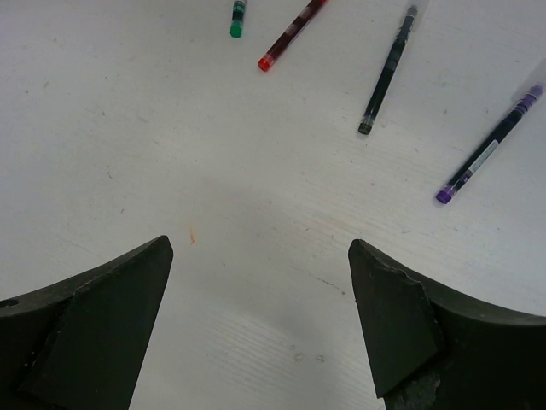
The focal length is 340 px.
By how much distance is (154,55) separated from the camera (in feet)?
0.958

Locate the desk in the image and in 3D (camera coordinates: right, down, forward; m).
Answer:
[214, 171], at (-0.047, -0.031, 0.267)

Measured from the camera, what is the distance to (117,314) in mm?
101

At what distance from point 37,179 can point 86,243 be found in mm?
75

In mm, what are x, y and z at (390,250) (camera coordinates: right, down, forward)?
(85, 29, 241)

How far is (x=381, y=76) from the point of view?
25.8 cm

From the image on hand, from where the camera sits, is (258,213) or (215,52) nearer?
(258,213)

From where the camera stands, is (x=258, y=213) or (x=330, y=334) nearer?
(x=330, y=334)

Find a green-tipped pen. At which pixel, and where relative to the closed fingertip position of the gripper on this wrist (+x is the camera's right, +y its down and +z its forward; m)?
(239,19), offset (-0.022, -0.178, 0.131)

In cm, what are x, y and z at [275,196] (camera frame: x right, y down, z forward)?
(0.1, -1.0, 25.8)

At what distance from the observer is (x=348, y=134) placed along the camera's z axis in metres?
0.259

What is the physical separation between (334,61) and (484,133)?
12.8cm

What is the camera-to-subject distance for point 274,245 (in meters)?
0.251

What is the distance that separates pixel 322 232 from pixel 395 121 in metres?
0.103

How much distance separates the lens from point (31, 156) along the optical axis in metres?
0.289

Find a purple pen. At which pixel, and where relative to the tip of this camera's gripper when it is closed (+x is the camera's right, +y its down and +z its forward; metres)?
(487, 144), offset (0.162, -0.064, 0.090)

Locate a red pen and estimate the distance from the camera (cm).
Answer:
(293, 34), 27.3 cm

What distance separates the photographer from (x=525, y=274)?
0.747 ft

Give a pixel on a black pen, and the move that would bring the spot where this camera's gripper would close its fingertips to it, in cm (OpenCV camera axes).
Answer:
(387, 69), offset (9.5, -12.5, 10.8)

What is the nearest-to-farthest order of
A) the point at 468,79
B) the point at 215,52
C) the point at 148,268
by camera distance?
the point at 148,268
the point at 468,79
the point at 215,52

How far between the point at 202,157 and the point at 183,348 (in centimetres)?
14.7

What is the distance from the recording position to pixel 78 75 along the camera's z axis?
0.977ft
